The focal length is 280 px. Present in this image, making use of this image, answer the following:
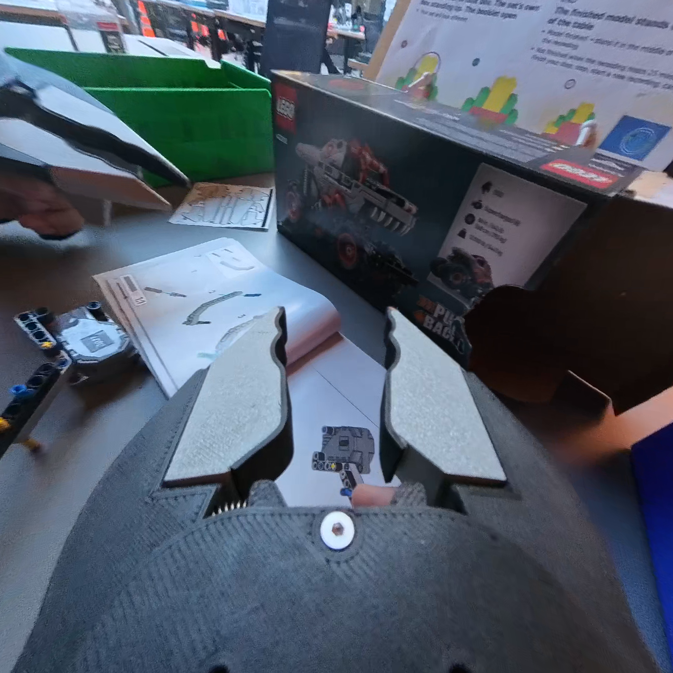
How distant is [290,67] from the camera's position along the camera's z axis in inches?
52.26

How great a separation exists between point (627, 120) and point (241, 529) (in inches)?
13.46

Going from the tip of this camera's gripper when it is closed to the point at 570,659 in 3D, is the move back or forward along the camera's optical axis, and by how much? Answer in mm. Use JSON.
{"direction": "back", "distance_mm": 115}

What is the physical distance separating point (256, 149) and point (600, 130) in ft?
1.281

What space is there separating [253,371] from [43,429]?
16.7 cm

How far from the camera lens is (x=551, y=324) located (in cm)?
23.0

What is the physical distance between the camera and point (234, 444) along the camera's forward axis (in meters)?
0.069

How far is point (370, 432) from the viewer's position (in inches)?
7.30

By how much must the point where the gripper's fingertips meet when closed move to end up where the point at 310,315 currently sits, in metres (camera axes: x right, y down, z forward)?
(-0.019, -0.002, 0.062)

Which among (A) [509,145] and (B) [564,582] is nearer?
(B) [564,582]

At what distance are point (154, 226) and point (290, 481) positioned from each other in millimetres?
312

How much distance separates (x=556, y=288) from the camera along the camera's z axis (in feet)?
0.700

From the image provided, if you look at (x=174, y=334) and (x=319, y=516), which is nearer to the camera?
(x=319, y=516)

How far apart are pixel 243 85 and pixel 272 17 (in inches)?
56.08

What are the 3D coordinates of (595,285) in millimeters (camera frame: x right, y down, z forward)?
(181, -36, 197)

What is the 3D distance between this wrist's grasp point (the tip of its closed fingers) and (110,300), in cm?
20.6

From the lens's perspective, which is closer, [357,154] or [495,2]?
[357,154]

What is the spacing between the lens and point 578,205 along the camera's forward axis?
5.09 inches

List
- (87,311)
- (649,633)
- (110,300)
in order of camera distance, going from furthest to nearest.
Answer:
1. (110,300)
2. (87,311)
3. (649,633)

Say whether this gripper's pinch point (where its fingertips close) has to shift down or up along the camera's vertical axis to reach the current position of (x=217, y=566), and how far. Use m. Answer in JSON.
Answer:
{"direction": "down", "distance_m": 0.051}

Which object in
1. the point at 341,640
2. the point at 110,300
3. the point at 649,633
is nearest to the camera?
the point at 341,640

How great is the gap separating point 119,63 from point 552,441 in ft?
2.242

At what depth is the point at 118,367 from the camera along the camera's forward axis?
7.31 inches

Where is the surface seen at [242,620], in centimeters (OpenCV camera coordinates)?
(-1.3, 4.0, 4.0)

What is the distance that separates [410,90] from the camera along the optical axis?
296 mm

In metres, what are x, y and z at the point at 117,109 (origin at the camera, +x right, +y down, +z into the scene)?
(-0.228, -0.236, 0.293)

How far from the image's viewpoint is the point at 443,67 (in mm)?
279
